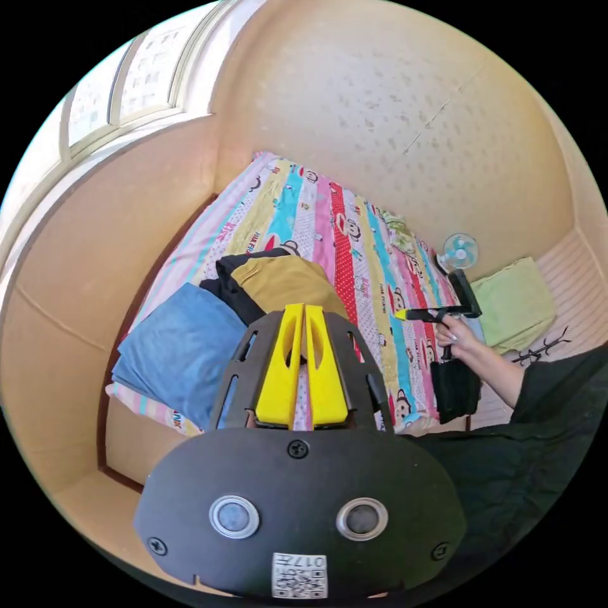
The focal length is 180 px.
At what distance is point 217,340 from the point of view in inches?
15.68

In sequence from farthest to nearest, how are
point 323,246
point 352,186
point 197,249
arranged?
point 352,186, point 323,246, point 197,249

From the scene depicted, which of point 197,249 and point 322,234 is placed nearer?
point 197,249

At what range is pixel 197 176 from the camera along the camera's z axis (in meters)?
0.96

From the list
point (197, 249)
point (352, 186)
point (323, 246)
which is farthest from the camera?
point (352, 186)

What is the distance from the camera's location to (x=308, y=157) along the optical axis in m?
1.10

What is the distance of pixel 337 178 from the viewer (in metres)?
1.24

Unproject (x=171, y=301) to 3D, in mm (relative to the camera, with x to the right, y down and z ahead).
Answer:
(-371, -24, 406)

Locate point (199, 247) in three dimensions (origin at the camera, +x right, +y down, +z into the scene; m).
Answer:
(-0.389, -0.222, 0.550)

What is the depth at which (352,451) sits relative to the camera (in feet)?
0.15

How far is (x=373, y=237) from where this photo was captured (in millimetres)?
1125

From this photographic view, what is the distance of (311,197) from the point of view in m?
1.02

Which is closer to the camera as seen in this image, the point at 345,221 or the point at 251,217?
the point at 251,217

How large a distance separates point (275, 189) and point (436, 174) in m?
1.33

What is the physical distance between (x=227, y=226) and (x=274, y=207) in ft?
1.03

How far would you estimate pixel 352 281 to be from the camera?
32.52 inches

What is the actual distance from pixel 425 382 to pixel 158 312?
116.9 centimetres

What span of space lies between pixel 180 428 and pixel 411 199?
2.05 meters

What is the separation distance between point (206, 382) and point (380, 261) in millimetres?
1079

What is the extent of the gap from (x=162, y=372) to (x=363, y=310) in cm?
76.2

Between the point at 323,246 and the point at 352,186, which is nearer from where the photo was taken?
the point at 323,246

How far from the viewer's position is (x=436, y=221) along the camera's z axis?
138.3cm

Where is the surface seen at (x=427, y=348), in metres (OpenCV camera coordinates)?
(0.715, 0.230, 0.905)
